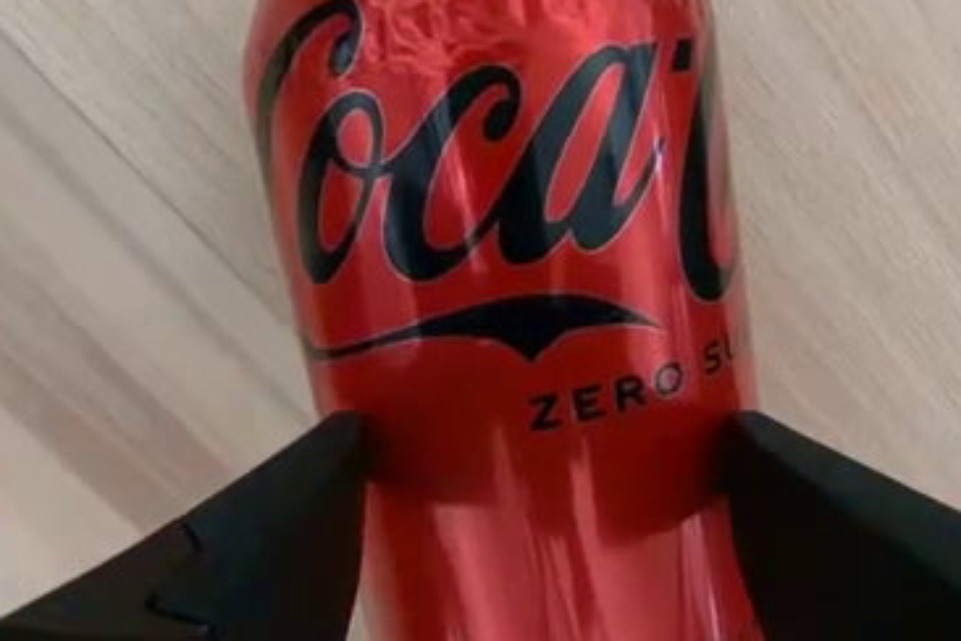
Prompt: side-to-side offset of the red Coca-Cola Zero can at (508, 321) from fingertips
Response: Left: 7 mm.

Prompt: To center the gripper's aim on the red Coca-Cola Zero can at (508, 321), which vertical direction in the camera picture?
A) up B) down
Response: A

